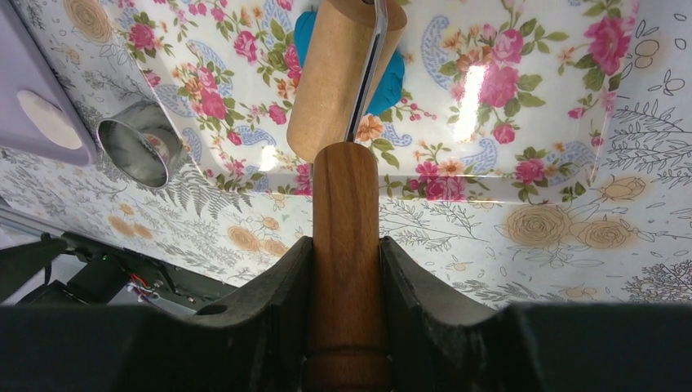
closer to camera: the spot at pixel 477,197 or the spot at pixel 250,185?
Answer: the spot at pixel 477,197
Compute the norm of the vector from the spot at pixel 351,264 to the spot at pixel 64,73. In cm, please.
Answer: 35.3 cm
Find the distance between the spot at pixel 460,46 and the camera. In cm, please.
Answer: 19.0 cm
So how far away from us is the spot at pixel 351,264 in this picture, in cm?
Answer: 11.8 cm
